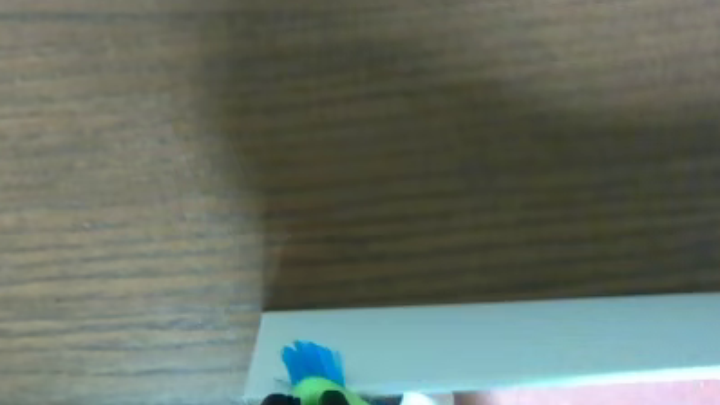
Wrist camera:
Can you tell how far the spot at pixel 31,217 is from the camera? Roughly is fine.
Approximately 182 mm
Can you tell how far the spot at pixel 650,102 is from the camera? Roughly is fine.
Approximately 210 mm
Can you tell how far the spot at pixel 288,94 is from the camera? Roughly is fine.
Approximately 194 mm
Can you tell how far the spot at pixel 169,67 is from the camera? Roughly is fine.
Approximately 189 mm
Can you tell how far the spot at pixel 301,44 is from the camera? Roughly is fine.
Approximately 195 mm
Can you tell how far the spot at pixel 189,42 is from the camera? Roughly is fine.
Approximately 190 mm
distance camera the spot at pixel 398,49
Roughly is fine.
Approximately 199 mm
